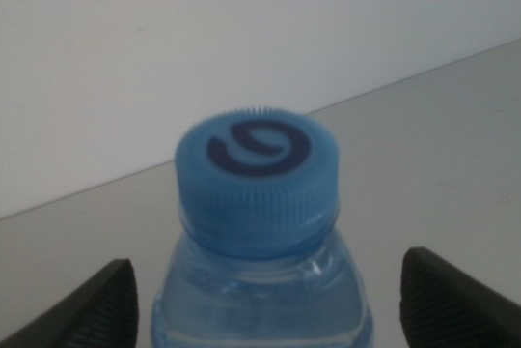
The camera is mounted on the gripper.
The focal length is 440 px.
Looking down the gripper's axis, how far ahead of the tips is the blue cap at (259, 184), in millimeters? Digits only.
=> 217
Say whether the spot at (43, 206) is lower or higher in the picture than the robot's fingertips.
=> higher
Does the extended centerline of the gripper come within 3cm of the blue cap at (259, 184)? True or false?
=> false
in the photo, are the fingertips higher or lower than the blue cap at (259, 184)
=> lower
